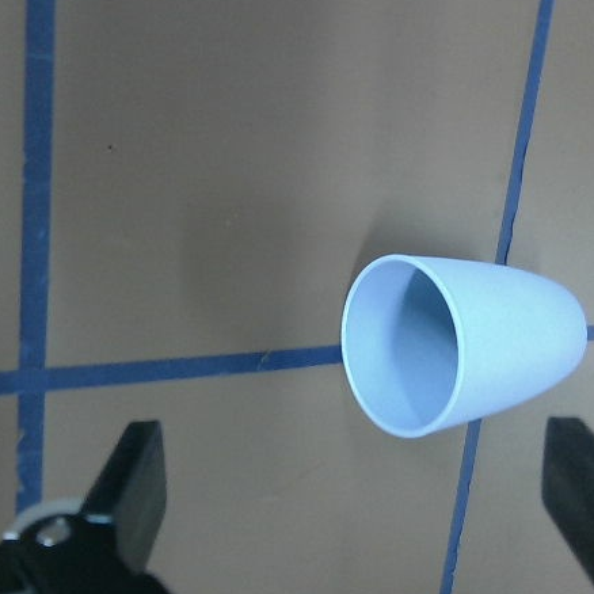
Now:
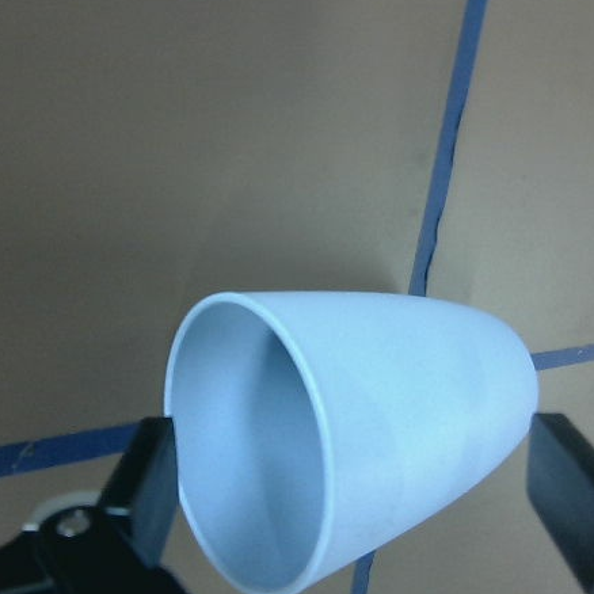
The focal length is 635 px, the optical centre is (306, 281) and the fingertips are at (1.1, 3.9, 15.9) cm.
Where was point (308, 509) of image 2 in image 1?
[437, 385]
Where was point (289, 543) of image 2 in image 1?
[421, 406]
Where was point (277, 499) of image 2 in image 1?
[411, 380]
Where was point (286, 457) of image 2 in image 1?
[420, 356]
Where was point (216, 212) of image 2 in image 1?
[373, 211]
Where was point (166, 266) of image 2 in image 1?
[344, 245]
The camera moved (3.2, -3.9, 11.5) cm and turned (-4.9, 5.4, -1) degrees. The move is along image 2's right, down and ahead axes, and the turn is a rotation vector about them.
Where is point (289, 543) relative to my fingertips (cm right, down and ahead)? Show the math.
In image 1: (421, 406)
Lens distortion: small
Without the rotation = (421, 406) rotated by (4.9, -5.4, 1) degrees = (357, 351)
Disparity in y = 351 - 543 = -192 px
Pixels from centre = 351 - 281 = 70 px
Depth = (focal length * move down - pixels from centre * move ahead) / disparity = (635 * (-3.9) - 70 * 11.5) / (-192) = (-2476.5 - 805) / (-192) = -3281.5 / (-192) = 17.1 cm
Right of the camera = (x - centre x) * depth / focal length = (289 - 306) * 17.1 / 635 = -0.5 cm
Down from the camera = (y - centre y) * depth / focal length = (543 - 281) * 17.1 / 635 = 7.1 cm
From the fingertips = (right, down, depth) - fingertips = (-0.5, 7.1, 17.1) - (1.1, 3.9, 15.9) = (-1.6, 3.2, 1.2) cm
If I closed now, would that point be between the fingertips? no
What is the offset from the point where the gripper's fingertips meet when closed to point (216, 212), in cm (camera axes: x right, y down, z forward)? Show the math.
In image 1: (373, 211)
Lens distortion: small
Without the rotation = (373, 211) rotated by (4.9, -5.4, 1) degrees = (315, 157)
Disparity in x = 315 - 216 = 99 px
Pixels from centre = 315 - 306 = 9 px
Depth = (focal length * move right - pixels from centre * move ahead) / disparity = (635 * 3.2 - 9 * 11.5) / 99 = (2032 - 103.5) / 99 = 1928.5 / 99 = 19.5 cm
Right of the camera = (x - centre x) * depth / focal length = (216 - 306) * 19.5 / 635 = -2.8 cm
Down from the camera = (y - centre y) * depth / focal length = (212 - 281) * 19.5 / 635 = -2.1 cm
From the fingertips = (right, down, depth) - fingertips = (-2.8, -2.1, 19.5) - (1.1, 3.9, 15.9) = (-3.9, -6.0, 3.6) cm
If I closed now, would that point be between the fingertips? no
